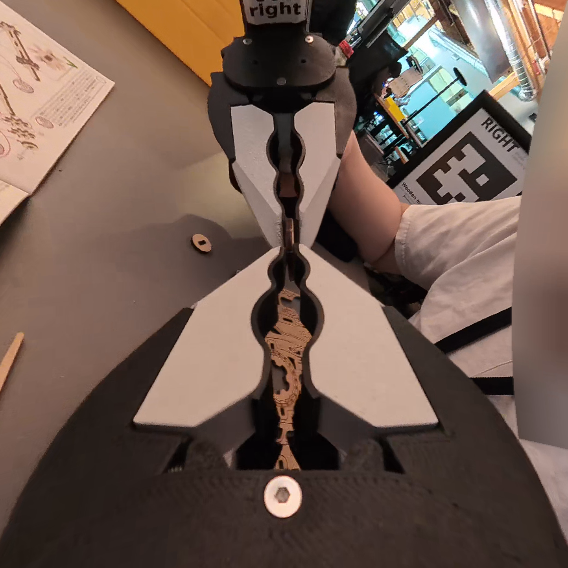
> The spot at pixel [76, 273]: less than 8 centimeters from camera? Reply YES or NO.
NO
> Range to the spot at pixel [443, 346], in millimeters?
about 319 millimeters
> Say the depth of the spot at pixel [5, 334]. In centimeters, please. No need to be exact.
about 13 centimeters
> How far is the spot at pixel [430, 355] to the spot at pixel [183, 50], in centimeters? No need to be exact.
about 44 centimeters
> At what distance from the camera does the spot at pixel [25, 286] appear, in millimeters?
about 142 millimeters
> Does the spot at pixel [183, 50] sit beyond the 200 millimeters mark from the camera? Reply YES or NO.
YES
